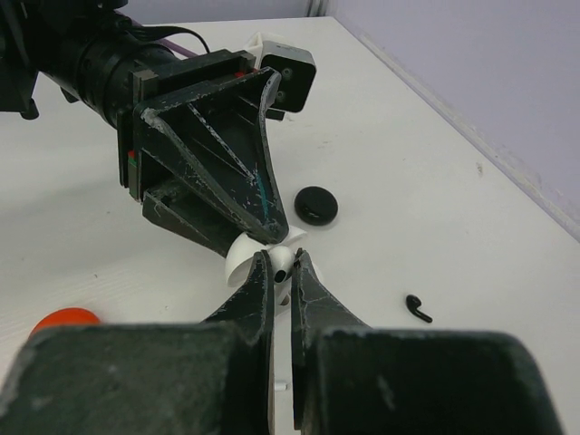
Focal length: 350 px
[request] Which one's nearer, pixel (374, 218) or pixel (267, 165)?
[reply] pixel (267, 165)
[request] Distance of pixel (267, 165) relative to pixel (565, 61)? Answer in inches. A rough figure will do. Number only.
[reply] 18
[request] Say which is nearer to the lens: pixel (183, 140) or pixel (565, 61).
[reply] pixel (183, 140)
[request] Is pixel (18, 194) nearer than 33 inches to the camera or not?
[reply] Yes
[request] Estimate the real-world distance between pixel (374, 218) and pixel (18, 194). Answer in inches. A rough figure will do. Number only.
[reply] 14
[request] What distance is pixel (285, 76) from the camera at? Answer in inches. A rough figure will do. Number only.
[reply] 10
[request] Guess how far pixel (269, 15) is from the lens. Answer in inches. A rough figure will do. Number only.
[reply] 28
